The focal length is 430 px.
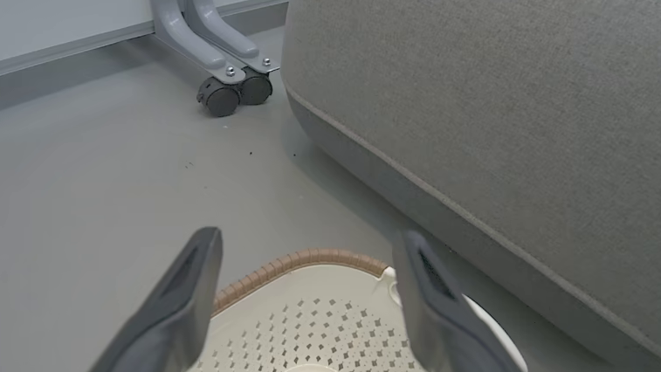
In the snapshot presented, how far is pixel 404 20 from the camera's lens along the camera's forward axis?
1.264 ft

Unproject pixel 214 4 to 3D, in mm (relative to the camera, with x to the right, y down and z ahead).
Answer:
(-194, -303, 722)

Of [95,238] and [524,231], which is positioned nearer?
[524,231]

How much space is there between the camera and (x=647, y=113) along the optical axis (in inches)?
11.63

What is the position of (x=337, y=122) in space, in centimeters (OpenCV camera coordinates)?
(0.7, -7.0, 48.9)

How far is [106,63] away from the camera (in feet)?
2.290

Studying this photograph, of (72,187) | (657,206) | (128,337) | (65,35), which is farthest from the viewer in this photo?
(65,35)

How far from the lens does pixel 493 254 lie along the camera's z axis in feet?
1.393

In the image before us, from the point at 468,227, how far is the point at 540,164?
10.2cm

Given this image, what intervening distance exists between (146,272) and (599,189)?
16.43 inches

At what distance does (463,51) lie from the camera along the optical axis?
360mm

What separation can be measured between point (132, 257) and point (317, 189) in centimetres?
24.9

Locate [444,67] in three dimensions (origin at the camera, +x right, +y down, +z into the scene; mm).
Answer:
(95, -98, 374)

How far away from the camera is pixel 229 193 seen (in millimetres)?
542

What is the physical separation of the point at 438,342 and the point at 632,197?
302 millimetres

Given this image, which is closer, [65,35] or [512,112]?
[512,112]

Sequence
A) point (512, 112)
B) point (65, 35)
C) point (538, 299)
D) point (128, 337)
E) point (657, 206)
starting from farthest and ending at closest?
point (65, 35), point (538, 299), point (512, 112), point (657, 206), point (128, 337)

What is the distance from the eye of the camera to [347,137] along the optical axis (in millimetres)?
487

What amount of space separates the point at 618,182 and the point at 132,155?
0.530 metres

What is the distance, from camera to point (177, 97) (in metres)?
0.667

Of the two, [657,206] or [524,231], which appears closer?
[657,206]

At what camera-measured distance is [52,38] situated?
577mm

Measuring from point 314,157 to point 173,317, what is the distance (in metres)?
0.554
